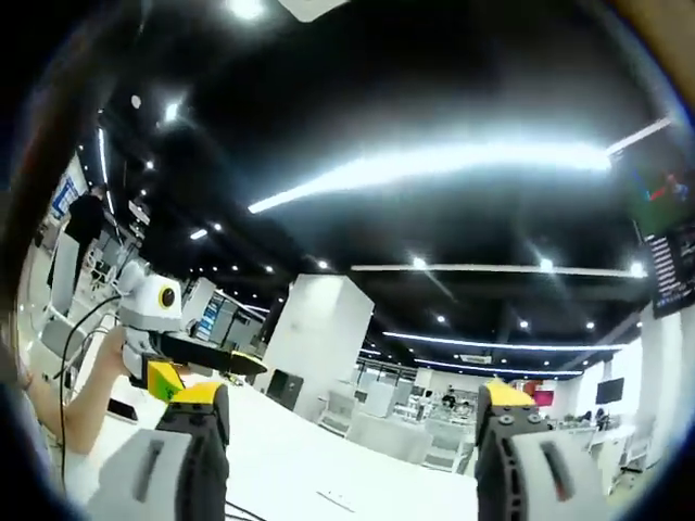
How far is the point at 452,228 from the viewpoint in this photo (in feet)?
8.046

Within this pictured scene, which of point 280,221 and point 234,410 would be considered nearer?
point 234,410

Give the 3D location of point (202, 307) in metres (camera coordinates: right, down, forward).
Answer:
(-4.198, 0.894, 5.445)

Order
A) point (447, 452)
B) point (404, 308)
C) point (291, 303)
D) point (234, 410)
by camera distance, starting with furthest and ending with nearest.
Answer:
point (404, 308), point (291, 303), point (447, 452), point (234, 410)

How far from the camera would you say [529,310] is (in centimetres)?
304.1

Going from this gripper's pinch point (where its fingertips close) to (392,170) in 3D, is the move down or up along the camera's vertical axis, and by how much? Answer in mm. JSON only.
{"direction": "up", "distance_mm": 963}

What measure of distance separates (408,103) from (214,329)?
666.9cm

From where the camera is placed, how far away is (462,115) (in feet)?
4.405

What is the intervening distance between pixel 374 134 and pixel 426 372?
7190mm

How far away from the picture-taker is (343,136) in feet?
6.199

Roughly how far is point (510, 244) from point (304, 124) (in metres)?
2.659

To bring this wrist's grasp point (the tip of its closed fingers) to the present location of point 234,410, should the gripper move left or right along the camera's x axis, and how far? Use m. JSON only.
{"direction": "left", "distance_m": 0.515}

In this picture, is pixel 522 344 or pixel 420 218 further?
pixel 522 344

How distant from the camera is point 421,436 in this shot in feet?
2.940

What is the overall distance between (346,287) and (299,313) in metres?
0.861

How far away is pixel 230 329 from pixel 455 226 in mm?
6232

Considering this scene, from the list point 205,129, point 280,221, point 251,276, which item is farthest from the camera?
point 251,276

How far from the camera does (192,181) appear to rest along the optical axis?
9.631 ft

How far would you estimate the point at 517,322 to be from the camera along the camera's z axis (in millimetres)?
3431

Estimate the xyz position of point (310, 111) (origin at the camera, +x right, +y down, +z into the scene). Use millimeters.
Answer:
(-389, -1562, 1728)

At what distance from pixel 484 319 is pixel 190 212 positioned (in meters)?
6.134

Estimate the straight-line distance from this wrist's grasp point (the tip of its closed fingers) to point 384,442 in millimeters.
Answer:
1181

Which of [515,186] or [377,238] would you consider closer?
[515,186]

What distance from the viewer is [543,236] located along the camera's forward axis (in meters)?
1.926

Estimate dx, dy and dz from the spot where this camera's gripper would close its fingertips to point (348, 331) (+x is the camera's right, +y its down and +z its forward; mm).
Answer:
(-61, 821, 3413)

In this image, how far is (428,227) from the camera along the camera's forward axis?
2578 millimetres

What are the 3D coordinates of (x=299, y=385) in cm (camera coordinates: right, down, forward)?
(-67.8, 143.3, 269.1)
